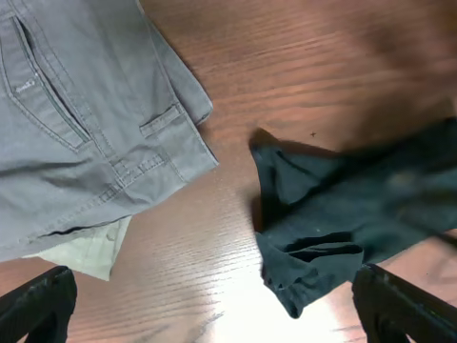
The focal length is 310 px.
Nudging the beige garment @ 87,253 so it sits further from the image's vertical centre line means moving it which way, right or left?
left

Turning the image 90 degrees clockwise, in which half would the grey garment @ 59,101 land, top or bottom?
top

